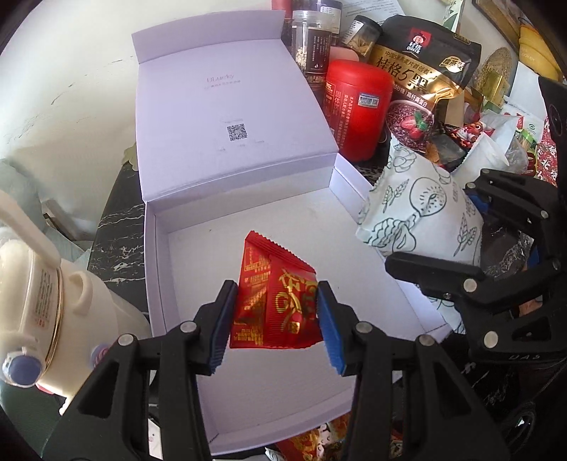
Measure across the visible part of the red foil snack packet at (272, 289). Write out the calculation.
True span ≈ 4.1 cm
Edge pixels: (238, 289), (316, 291)
Span in the image = √((316 − 238)² + (291 − 289)²) = 78 px
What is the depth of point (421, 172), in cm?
9.3
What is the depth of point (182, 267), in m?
0.207
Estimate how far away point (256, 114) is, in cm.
22.2
